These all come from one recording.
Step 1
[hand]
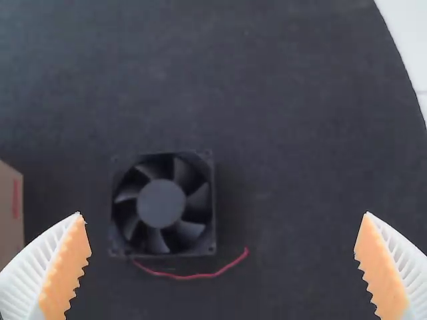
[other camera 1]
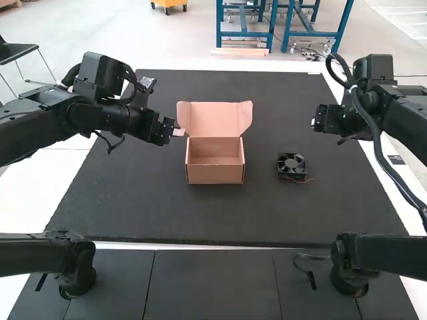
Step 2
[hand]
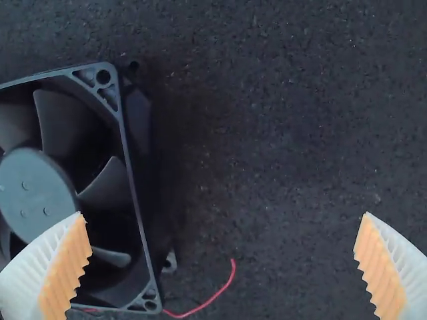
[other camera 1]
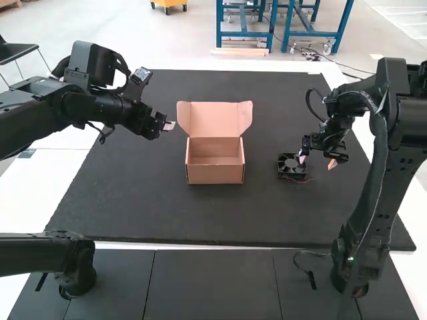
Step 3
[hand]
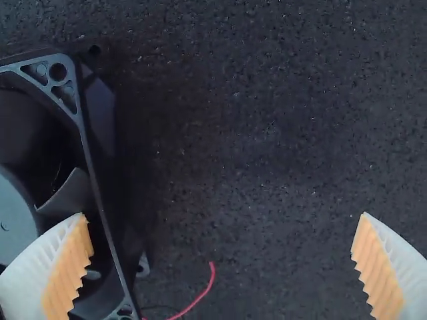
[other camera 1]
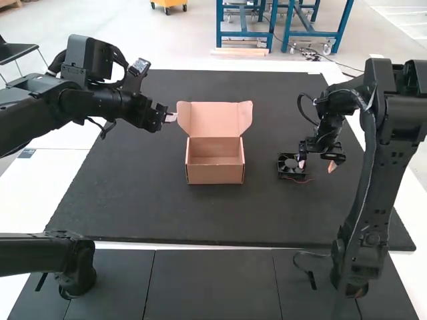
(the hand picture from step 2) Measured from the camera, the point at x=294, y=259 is 14.9 cm away.
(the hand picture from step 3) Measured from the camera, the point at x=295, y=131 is 11.6 cm away.
